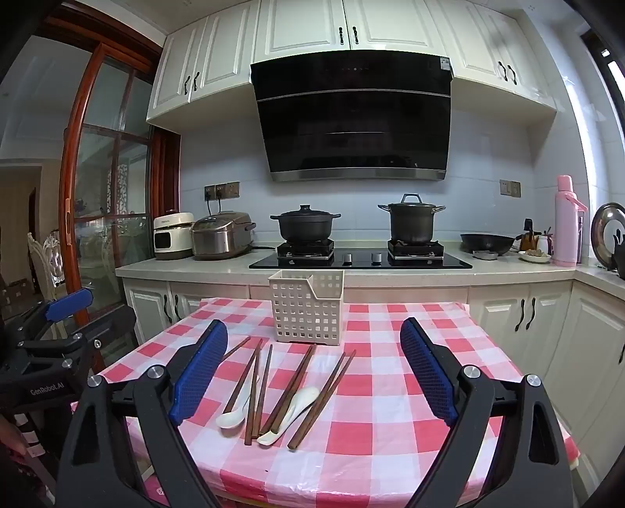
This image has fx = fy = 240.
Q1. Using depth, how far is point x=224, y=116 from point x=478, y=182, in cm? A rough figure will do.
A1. about 156 cm

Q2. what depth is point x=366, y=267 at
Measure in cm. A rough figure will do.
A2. about 79 cm

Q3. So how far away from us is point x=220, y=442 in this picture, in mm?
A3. about 229 mm

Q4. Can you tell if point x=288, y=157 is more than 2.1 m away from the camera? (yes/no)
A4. no

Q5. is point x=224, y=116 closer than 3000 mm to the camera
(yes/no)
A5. yes

